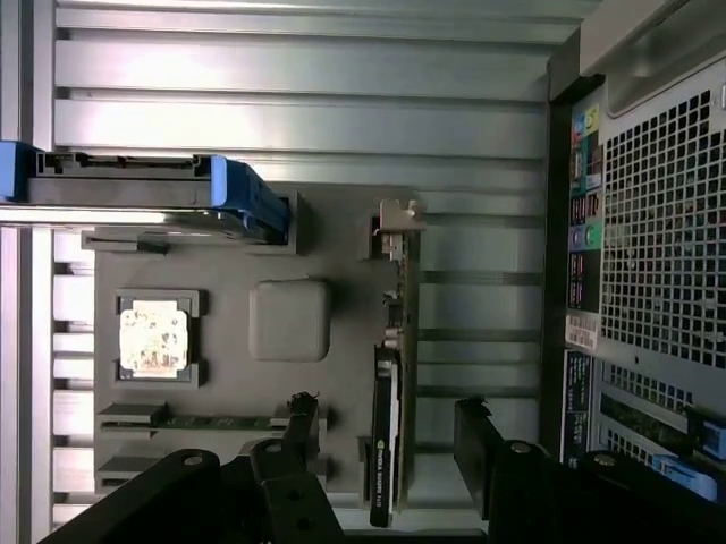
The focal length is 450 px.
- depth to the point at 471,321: 31 cm
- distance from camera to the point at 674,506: 8 cm
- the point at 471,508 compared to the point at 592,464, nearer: The point at 592,464
